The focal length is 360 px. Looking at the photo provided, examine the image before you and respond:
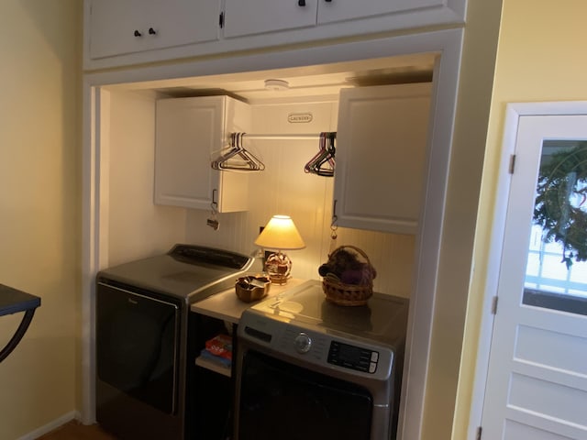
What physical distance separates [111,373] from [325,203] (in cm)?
155

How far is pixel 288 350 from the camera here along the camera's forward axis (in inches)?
54.9

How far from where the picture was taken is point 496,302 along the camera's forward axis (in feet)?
6.67

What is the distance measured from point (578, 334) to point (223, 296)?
1833mm

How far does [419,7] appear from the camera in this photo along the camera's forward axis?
1.11 metres

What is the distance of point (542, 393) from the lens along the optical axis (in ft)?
6.44

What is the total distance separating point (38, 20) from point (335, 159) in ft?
5.42

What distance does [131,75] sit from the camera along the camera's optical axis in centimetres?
178

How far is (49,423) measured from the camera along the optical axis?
2.10 metres

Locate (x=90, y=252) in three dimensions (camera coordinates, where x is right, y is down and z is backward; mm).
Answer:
(-1146, 184, -2051)

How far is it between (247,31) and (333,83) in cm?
60

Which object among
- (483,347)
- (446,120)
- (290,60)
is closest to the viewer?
(446,120)

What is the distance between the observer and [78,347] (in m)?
2.16

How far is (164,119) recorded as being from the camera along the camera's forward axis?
225 centimetres

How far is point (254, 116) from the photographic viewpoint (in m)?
2.29

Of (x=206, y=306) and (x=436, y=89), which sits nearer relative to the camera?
(x=436, y=89)

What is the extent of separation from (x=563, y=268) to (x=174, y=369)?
2063 millimetres

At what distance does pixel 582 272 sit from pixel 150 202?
2500 mm

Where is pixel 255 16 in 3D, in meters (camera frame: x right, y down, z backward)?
(-0.15, -0.78, -1.39)

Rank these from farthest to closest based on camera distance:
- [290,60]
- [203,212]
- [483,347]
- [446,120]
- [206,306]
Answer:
[203,212] > [483,347] > [206,306] > [290,60] > [446,120]

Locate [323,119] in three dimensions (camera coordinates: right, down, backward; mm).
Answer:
(170, -573, -2074)

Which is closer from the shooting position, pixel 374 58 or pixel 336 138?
pixel 374 58

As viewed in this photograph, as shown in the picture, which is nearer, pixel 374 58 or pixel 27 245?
pixel 374 58
